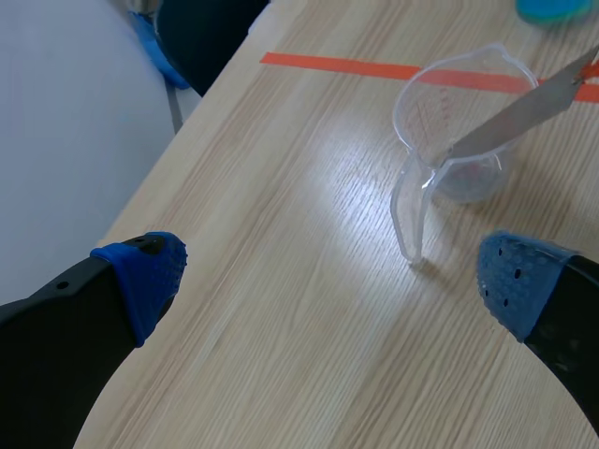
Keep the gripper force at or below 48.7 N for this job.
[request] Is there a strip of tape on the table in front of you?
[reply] Yes, a strip of orange-red tape runs across the table.
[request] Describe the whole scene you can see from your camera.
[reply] A clear plastic measuring cup with a handle sits on a light wood-grain table, with a flat grey blade-like object reaching into it. A strip of orange-red tape runs across the table behind it, and part of a teal-and-blue object shows at the top right edge. Your two black gripper fingers with blue tips are at the left and right, and a pale surface lies beyond the table's edge.
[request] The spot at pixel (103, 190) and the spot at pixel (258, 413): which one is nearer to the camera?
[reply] the spot at pixel (258, 413)
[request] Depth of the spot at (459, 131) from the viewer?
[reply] 334 mm
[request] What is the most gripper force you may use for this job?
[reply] The most gripper force I may use is 48.7 N.
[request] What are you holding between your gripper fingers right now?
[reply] Nothing
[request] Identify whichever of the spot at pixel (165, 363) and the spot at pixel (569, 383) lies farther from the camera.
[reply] the spot at pixel (165, 363)
